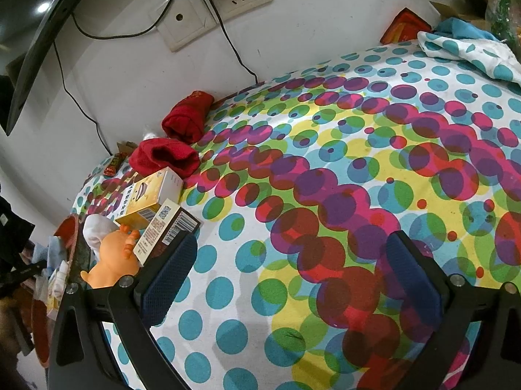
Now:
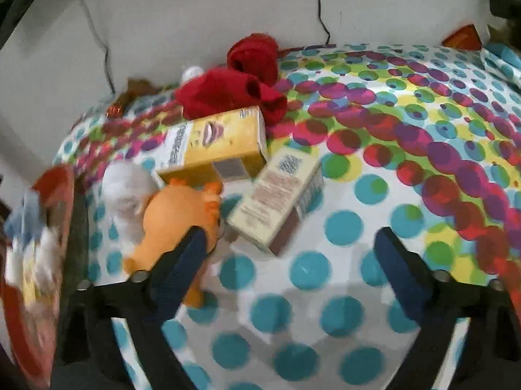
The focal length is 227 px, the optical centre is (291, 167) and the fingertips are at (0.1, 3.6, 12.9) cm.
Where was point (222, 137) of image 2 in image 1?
[144, 194]
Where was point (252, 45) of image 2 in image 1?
[176, 111]
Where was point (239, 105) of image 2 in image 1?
[162, 166]
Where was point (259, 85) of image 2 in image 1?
[172, 148]
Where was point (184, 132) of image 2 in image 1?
[130, 191]
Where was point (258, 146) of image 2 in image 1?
[157, 200]
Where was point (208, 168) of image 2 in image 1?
[139, 216]
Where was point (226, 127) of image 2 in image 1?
[148, 186]
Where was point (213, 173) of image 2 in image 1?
[143, 220]
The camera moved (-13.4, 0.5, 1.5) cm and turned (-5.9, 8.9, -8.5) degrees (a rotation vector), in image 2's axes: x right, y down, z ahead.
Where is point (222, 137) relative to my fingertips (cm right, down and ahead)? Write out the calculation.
In image 1: (144, 194)
Lens distortion: too large to triangulate
Depth by eye ≈ 16.0 cm
Right of the camera ≈ -5.1 cm
Down from the camera ≈ -2.2 cm
From the fingertips = (right, down, depth) − fingertips = (-5.1, -2.2, 16.0) − (0.1, 3.6, 12.9) = (-5.2, -5.8, 3.1) cm
Would the fingertips close on that exact spot? no
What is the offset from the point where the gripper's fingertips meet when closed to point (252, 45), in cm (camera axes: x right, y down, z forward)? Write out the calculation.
In image 1: (176, 111)
Lens distortion: too large to triangulate
Depth by eye ≈ 21.4 cm
Right of the camera ≈ -4.1 cm
Down from the camera ≈ -13.1 cm
From the fingertips = (right, down, depth) − fingertips = (-4.1, -13.1, 21.4) − (0.1, 3.6, 12.9) = (-4.2, -16.7, 8.5) cm
Would the fingertips close on that exact spot? no
